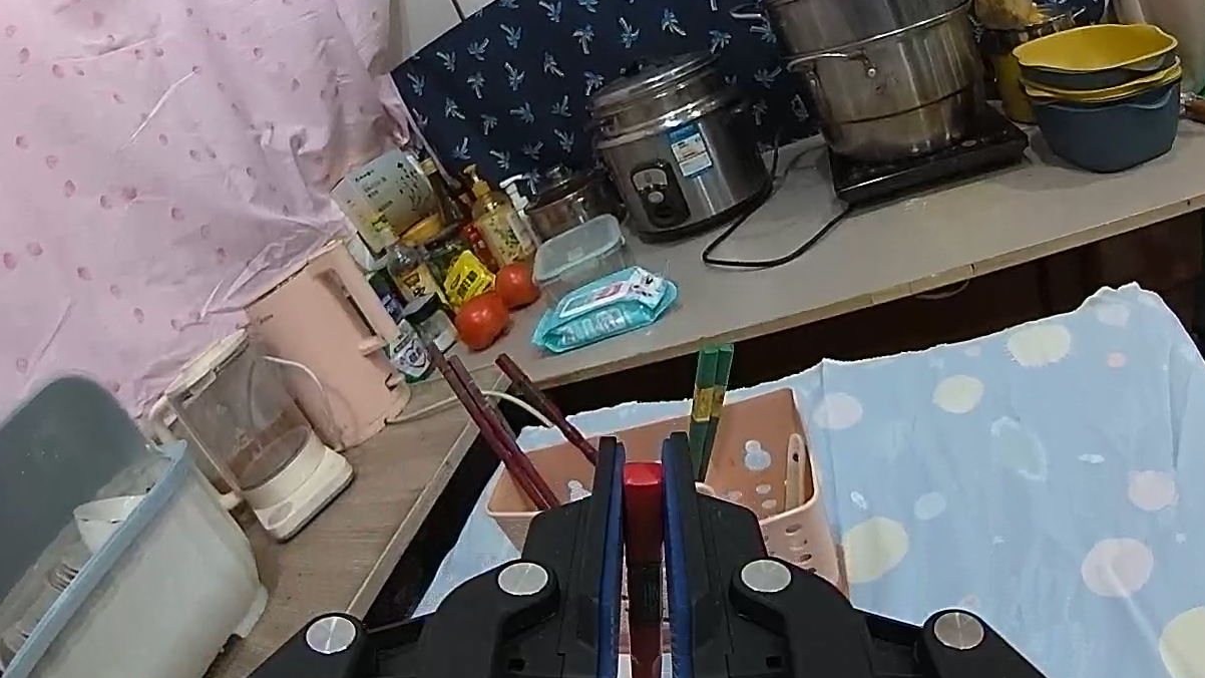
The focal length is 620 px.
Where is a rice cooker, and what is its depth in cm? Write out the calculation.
Position in the image: (678, 146)
Opposite edges: (609, 175), (749, 109)
Apparent span = sqrt((749 - 609)**2 + (175 - 109)**2) = 155 px
Actual span ~ 24.3 cm
Depth = focal length * actual span / apparent span = 620 * 24.3 / 155 = 97.2 cm
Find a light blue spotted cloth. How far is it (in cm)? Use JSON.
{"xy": [1062, 477], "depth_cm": 34.2}
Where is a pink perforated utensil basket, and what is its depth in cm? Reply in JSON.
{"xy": [755, 427], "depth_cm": 35.5}
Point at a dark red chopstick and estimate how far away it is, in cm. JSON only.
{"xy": [482, 414], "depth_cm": 37.4}
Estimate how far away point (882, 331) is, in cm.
66.2
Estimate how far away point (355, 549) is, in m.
0.536
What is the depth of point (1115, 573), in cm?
26.2
